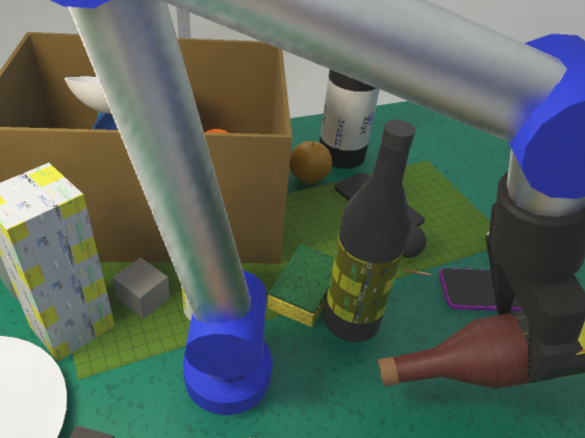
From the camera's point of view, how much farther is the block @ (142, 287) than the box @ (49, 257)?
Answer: Roughly 5.3 inches.
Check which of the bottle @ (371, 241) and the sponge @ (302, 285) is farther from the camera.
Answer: Probably the sponge.
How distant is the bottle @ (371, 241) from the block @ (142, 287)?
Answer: approx 11.8 inches
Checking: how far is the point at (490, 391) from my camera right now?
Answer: Approximately 26.0 inches.
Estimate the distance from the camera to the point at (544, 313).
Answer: Its depth is about 17.3 inches.
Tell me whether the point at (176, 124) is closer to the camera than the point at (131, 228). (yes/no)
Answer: yes
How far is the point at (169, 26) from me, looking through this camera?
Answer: I'd say 13.8 inches.
